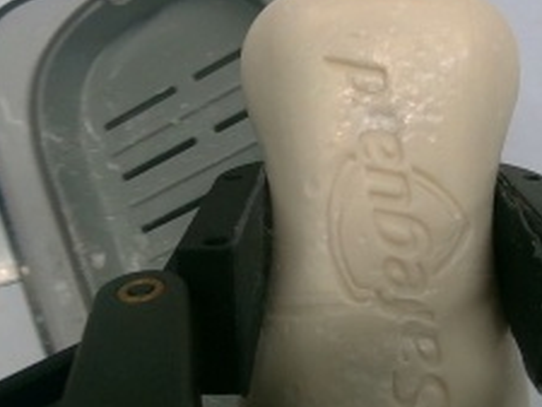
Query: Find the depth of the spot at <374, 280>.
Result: 75 millimetres
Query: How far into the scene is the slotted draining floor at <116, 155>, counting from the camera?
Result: 157 millimetres
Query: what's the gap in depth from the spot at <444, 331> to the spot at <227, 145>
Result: 72 millimetres
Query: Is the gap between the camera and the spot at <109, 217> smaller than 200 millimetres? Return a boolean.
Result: true
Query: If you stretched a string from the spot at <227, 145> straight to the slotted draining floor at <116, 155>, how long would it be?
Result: 34 millimetres
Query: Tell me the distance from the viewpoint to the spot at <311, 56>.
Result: 77 millimetres
